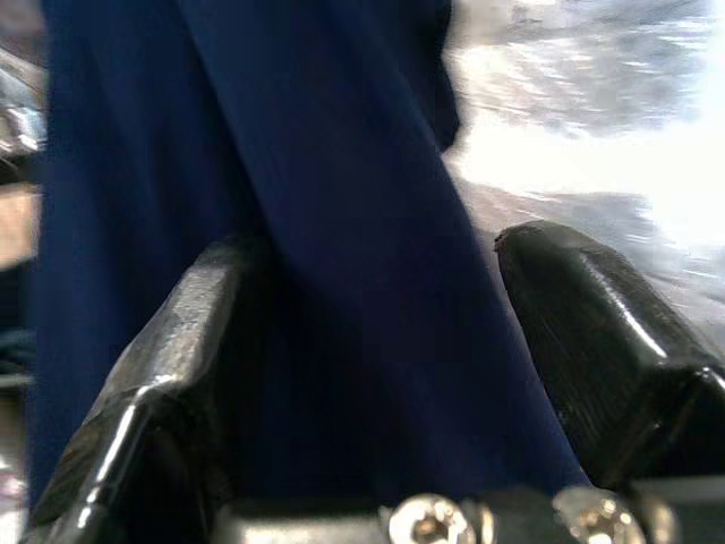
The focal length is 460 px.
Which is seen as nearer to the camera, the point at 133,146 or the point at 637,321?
the point at 637,321

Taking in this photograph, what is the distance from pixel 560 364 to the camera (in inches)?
2.95

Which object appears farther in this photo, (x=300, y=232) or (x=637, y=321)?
(x=300, y=232)

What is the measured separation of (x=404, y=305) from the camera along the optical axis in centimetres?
9.2

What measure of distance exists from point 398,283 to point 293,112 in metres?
0.039

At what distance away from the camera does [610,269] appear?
0.221 feet

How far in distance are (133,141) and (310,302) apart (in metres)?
0.048

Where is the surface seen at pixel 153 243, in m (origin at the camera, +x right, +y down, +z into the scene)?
(-0.042, -0.005, 0.092)

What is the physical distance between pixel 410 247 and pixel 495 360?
0.029 meters

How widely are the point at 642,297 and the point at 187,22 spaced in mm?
90

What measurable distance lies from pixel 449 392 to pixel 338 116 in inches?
2.35

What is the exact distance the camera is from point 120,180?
0.301 feet

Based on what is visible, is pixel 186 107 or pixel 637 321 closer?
pixel 637 321

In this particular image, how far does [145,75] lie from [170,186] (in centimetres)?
2.2

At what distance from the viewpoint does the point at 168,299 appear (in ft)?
0.212

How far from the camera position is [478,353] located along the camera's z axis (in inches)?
3.71

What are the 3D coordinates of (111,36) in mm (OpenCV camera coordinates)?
(-48, -44, 86)

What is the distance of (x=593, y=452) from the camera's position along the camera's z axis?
6.6 centimetres

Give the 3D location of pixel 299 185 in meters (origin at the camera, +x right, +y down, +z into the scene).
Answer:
(-0.012, -0.016, 0.088)

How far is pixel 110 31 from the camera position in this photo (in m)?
0.086

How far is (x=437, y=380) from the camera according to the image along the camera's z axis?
3.70 inches
